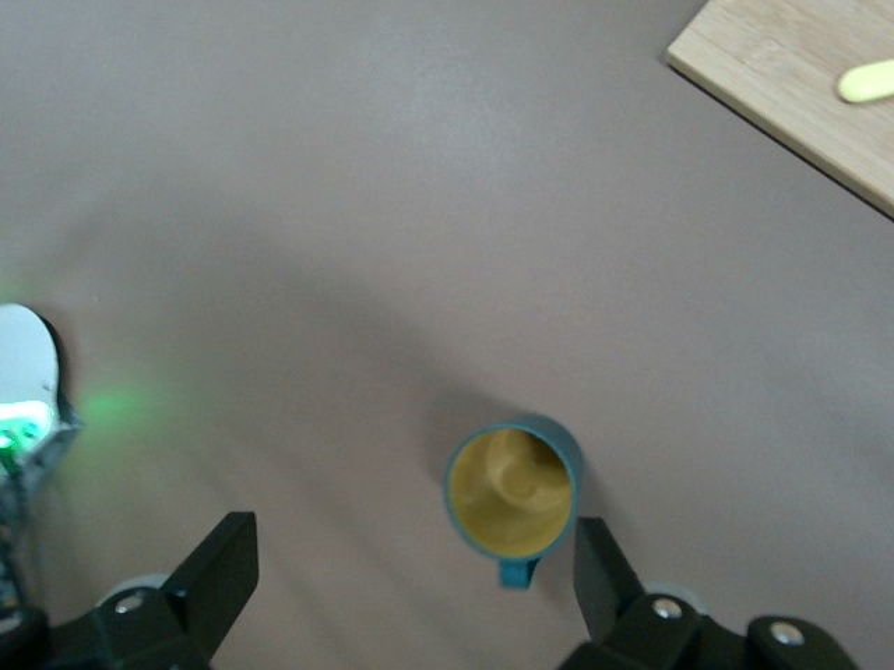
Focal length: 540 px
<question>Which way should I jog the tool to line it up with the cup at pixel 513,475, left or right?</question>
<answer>right</answer>
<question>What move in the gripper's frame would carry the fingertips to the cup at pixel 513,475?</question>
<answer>5.6 cm to the right, 5.8 cm down, 23.3 cm forward</answer>
